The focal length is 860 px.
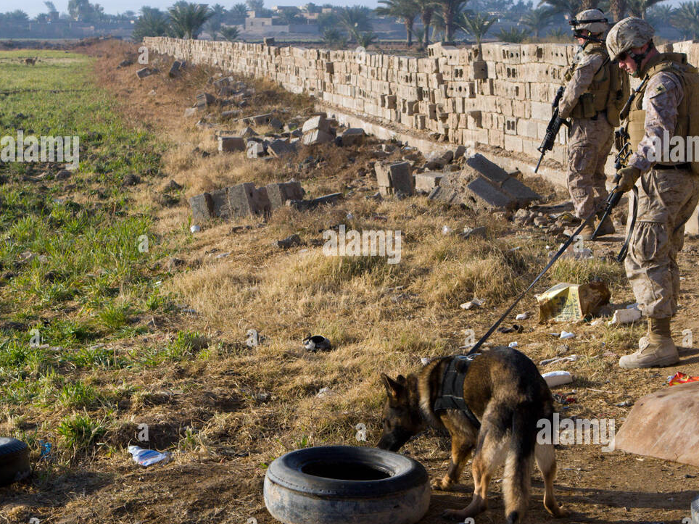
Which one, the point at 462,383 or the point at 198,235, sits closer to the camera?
the point at 462,383

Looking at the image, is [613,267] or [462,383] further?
[613,267]

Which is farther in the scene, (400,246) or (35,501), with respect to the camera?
(400,246)

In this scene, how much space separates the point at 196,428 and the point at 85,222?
7.48m

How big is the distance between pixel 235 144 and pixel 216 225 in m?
6.42

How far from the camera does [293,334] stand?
6958mm

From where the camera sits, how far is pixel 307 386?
5.85 meters

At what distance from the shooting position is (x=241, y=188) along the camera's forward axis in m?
11.9

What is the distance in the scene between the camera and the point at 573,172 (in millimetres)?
8854

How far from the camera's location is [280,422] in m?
5.32

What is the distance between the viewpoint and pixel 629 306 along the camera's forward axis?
7021 mm

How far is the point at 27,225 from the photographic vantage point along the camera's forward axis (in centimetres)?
1149

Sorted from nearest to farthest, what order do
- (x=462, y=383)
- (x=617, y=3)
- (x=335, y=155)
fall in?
1. (x=462, y=383)
2. (x=335, y=155)
3. (x=617, y=3)

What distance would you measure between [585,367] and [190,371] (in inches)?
110

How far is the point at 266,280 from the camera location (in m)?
8.52

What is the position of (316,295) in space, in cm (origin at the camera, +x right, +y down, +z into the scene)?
(-30, 30, 788)

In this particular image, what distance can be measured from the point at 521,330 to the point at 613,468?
258 centimetres

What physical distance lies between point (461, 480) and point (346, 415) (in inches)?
38.4

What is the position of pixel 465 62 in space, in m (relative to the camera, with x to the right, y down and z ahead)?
(2.10, -3.59, 15.60)

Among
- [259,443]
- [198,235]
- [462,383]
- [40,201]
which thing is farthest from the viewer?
[40,201]

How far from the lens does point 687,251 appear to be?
850 centimetres

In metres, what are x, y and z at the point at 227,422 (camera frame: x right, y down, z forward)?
(-0.75, 0.98, 5.29)

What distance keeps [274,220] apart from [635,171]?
6.41 m
